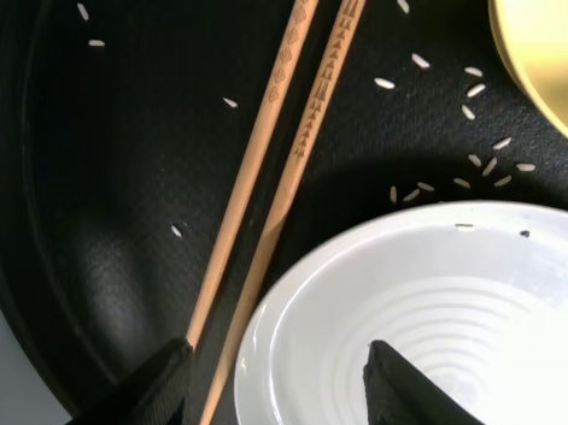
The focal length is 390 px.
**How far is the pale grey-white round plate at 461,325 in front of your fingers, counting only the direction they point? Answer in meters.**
Still 0.056 meters.

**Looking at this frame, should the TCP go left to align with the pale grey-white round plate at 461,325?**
no

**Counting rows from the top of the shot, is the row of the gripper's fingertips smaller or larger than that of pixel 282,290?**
The row number is larger for the gripper's fingertips.

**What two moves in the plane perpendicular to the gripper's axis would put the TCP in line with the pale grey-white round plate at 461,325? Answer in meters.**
Move the gripper 0.076 meters right and 0.037 meters down.

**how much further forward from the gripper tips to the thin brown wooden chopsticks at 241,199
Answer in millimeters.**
About 80 millimeters.

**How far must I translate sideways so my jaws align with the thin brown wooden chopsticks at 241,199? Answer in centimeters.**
Should be 1.5 centimeters left.

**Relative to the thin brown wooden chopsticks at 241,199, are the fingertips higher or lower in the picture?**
The fingertips are lower in the picture.

